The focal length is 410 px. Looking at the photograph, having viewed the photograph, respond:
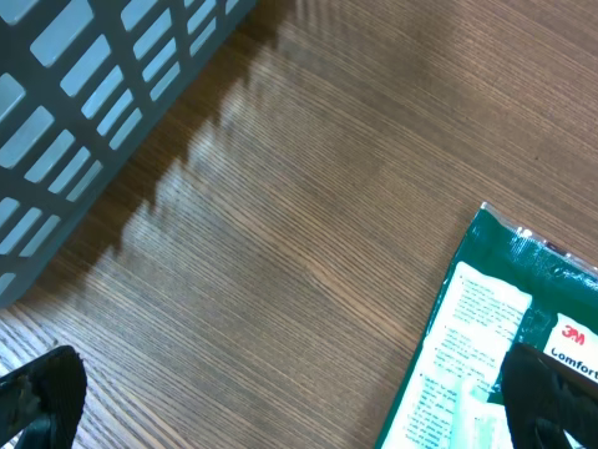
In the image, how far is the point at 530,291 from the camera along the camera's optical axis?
0.874 feet

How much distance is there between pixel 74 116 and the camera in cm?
17.7

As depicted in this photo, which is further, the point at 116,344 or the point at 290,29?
the point at 290,29

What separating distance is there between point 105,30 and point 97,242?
0.147 m

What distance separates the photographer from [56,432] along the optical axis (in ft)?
0.265

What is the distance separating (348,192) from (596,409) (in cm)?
22.6

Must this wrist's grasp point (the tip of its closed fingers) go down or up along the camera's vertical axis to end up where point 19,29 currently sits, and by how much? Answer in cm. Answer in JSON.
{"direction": "up", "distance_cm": 9.6}

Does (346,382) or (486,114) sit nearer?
(346,382)

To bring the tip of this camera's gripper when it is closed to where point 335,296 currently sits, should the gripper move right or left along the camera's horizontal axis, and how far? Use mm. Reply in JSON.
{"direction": "right", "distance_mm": 26}

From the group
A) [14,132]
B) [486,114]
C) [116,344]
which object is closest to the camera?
[14,132]

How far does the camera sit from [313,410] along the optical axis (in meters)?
0.252

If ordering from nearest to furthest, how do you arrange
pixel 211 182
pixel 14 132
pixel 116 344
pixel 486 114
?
pixel 14 132, pixel 116 344, pixel 211 182, pixel 486 114

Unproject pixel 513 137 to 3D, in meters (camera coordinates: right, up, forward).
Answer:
(0.162, 0.065, 0.304)

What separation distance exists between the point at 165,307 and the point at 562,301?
10.26 inches

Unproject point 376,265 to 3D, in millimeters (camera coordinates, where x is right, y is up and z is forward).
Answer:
(53, -28, 275)

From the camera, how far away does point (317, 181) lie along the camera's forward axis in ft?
0.935

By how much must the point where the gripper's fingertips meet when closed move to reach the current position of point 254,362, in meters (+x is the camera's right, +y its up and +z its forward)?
(-0.027, -0.053, 0.160)

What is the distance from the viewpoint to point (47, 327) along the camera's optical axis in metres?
0.251

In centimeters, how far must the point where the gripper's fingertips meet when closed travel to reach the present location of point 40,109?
14.0

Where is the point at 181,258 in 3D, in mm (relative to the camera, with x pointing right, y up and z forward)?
(-78, -23, 266)

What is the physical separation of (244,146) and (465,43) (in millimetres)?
195

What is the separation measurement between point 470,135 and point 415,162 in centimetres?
4.9

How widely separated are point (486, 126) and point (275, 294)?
20.1 cm

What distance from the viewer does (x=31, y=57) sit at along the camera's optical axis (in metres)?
0.137

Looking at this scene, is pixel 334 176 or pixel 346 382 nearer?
pixel 346 382

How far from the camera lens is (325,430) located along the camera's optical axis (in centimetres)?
25.0

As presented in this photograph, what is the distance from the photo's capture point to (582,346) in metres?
0.260
